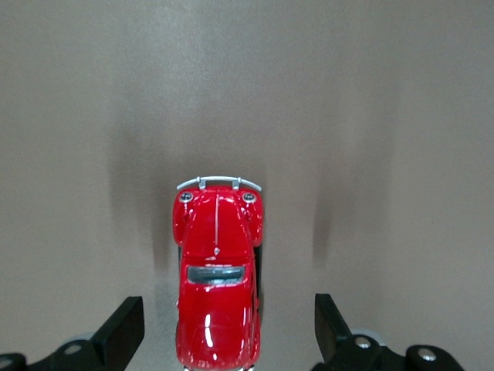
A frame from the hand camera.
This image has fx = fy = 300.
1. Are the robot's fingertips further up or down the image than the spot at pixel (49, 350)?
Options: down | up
up
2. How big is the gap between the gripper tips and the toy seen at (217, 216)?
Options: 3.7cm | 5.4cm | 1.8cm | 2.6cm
5.4cm
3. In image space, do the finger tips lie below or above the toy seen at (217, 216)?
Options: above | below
below
